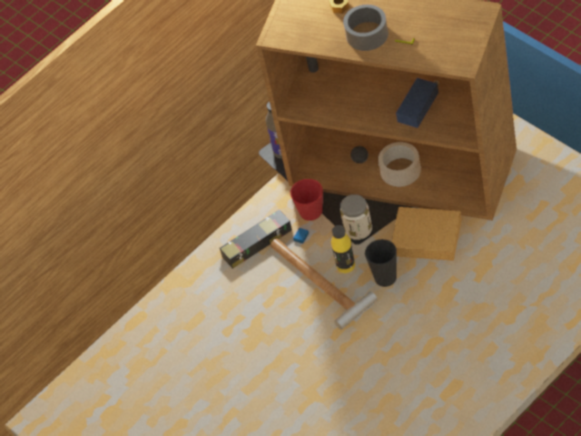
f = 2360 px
Pixel (325, 160): less than 4 m from camera? Yes or no?
Answer: no
please estimate depth for the box @ (427, 233)
Report lengths in m.
Answer: 5.45
Distance of pixel (176, 196) relative to the block @ (417, 103), in m?
Answer: 0.87
How far from the camera would you say the block @ (417, 103) is, in m?
Answer: 5.35
Please determine how far apart the cup @ (308, 198) and the box @ (427, 233) are. Report lengths in m.
Answer: 0.32
How far is pixel (100, 426) located from pixel (325, 160), in m?
Answer: 0.87
camera to the cup @ (308, 198) distance pls
Report lengths in m.
Answer: 5.58
Where along the depth axis is pixel (201, 16), counting from the camera, in m?
Answer: 5.67
